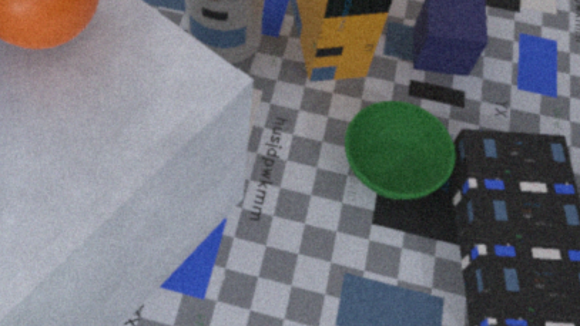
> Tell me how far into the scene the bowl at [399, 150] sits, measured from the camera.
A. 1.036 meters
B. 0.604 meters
B
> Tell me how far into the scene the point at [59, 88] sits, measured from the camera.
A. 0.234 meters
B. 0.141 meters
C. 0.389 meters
C
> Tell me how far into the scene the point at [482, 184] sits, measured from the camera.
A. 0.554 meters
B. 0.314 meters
A
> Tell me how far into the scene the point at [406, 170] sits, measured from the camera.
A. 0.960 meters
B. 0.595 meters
B
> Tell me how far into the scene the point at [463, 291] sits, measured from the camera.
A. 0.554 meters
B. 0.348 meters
A
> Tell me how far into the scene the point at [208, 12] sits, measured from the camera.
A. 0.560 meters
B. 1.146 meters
A
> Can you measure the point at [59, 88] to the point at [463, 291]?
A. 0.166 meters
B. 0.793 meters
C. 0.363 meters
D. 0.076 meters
C
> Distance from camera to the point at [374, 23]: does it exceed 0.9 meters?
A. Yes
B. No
B
